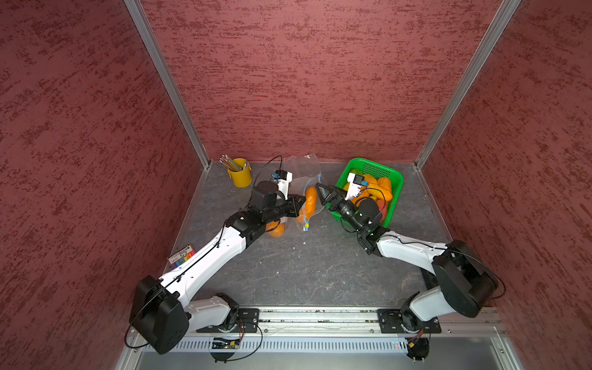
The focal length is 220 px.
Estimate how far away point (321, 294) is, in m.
0.813
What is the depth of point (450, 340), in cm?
73.3
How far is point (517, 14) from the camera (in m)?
0.706
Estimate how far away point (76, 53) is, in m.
0.551
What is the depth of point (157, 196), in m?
0.860
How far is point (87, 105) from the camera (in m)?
0.578
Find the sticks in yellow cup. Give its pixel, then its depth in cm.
(224, 159), 99.8 cm
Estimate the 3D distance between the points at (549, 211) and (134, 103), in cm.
128.4
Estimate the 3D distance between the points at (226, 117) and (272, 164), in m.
0.344
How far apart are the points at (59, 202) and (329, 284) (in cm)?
80.7
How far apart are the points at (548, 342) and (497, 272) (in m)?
0.204
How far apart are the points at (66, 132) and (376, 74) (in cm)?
97.5
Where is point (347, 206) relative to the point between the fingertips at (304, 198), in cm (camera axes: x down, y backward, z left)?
2.2, 5.2, -13.8
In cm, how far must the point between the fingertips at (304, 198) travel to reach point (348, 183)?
15.8
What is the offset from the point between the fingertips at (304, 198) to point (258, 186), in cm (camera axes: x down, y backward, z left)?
-4.3, 18.3, 12.2
